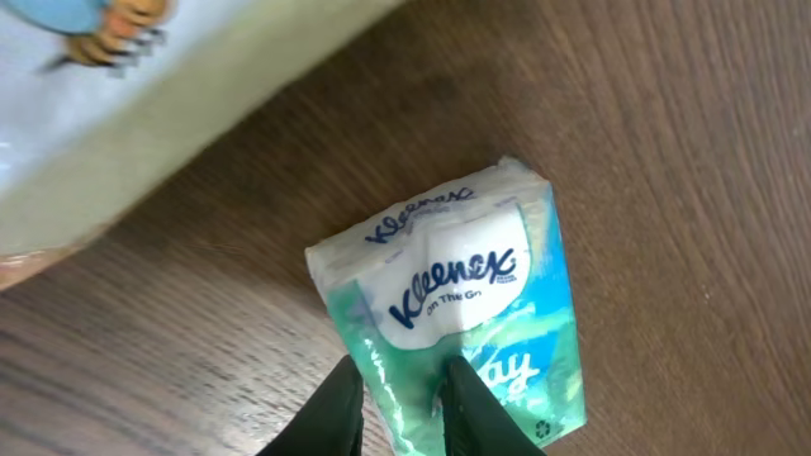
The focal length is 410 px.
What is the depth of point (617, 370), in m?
0.15
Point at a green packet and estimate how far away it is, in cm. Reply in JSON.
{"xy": [440, 278], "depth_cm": 8.2}
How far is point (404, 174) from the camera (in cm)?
10.0
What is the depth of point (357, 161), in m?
0.10
